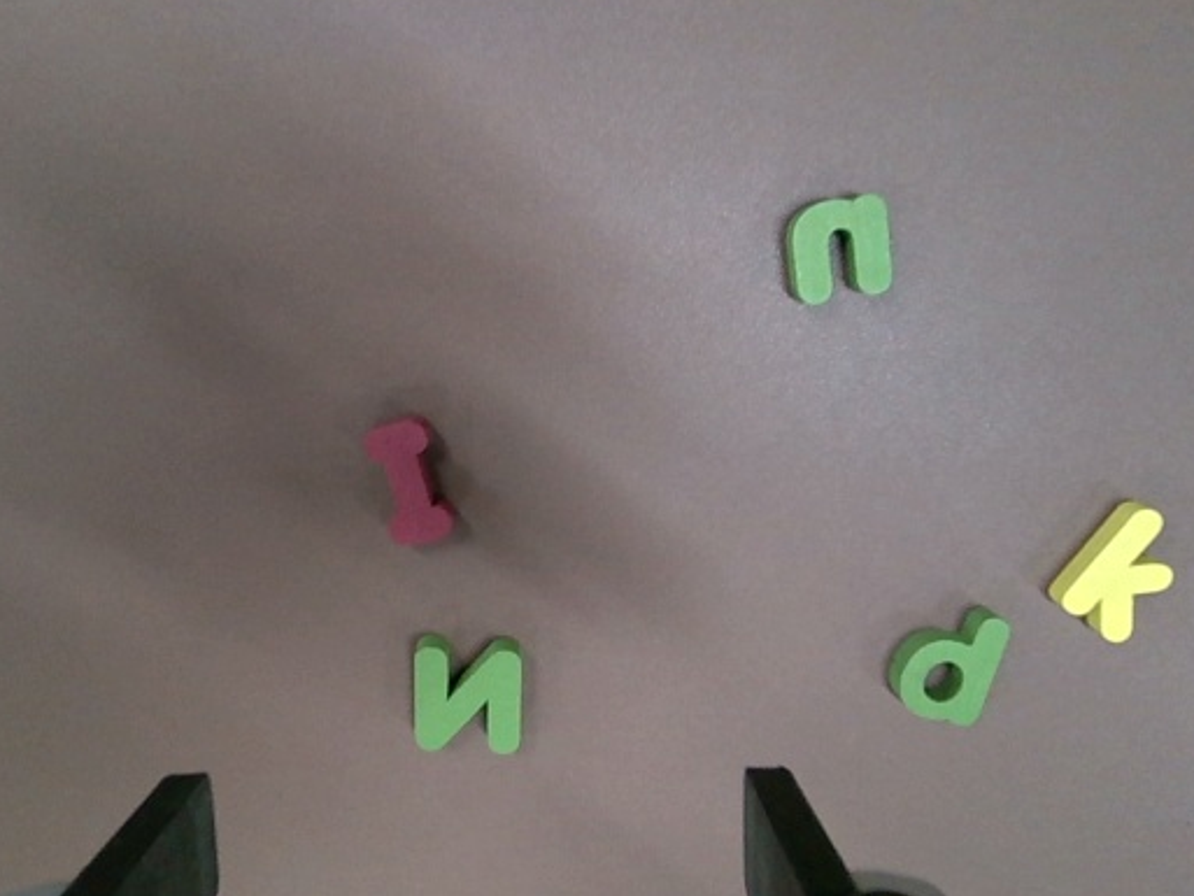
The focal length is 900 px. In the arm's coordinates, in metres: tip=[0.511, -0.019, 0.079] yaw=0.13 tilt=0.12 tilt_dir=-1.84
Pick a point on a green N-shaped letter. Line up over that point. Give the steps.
Green N-shaped letter: pixel (492, 687)
Where the gripper would land: (511, 605)
Gap right in the image: about -0.005 m
Gap up in the image: about -0.021 m
Image right, in the arm's axes = (cos(yaw), sin(yaw)) = (cos(0.13), sin(0.13)) = (0.992, 0.130)
Image up, in the arm's axes = (-sin(yaw), cos(yaw)) = (-0.130, 0.992)
Move = gap right * image right + gap up * image up = -0.005 * (0.992, 0.130) + (-0.021) * (-0.130, 0.992) = (-0.002, -0.021) m
Goal = tip + move = (0.511, -0.019) + (-0.002, -0.021) = (0.509, -0.040) m
Distance to move = sqrt((-0.002)^2 + (-0.021)^2) = 0.021 m
Lined up before moving (within 0.02 m)? 0.021 >= 0.02, so no
